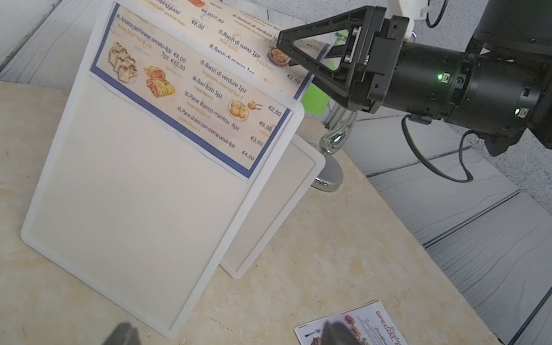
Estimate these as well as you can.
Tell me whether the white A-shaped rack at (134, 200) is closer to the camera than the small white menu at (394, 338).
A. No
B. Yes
B.
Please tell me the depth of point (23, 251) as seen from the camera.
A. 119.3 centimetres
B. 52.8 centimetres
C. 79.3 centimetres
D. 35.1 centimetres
D.
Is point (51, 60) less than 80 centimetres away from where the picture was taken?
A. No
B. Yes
B.
